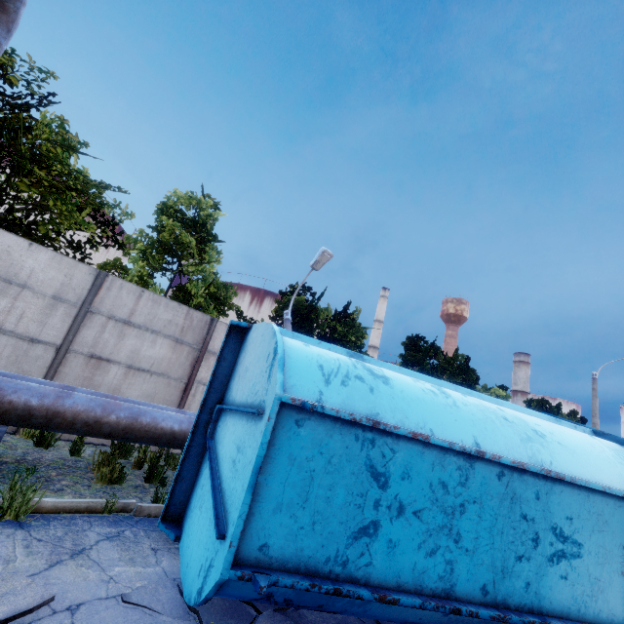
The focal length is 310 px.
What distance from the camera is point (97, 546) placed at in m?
3.39

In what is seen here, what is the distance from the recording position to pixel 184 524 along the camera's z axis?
388cm

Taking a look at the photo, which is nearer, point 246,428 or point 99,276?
point 246,428

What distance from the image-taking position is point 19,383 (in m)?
4.30

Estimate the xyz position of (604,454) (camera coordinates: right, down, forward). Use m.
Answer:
(3.65, 1.78, 3.88)

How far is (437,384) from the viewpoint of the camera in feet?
14.1

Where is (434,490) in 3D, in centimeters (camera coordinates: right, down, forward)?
(115, 168, 294)

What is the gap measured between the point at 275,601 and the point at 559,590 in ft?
9.28

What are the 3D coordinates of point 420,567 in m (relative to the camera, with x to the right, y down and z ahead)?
(0.97, 2.29, 2.80)

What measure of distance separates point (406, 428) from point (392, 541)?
98cm

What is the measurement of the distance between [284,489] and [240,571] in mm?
625

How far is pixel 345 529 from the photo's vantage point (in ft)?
8.80

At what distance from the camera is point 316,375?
2.99 metres

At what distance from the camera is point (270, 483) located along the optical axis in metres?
2.59

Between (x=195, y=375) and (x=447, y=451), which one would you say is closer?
(x=447, y=451)

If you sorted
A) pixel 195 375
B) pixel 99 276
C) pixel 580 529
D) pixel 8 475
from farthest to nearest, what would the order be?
pixel 195 375 > pixel 99 276 > pixel 8 475 > pixel 580 529

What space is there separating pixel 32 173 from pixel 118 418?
7.94 m

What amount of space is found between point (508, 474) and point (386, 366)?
1685 millimetres

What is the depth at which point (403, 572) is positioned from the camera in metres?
2.75

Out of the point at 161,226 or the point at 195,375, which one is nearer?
the point at 195,375

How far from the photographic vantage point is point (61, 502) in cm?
385

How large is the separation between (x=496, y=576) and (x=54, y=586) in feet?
13.0

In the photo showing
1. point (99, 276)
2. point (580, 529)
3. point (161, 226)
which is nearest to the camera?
point (580, 529)
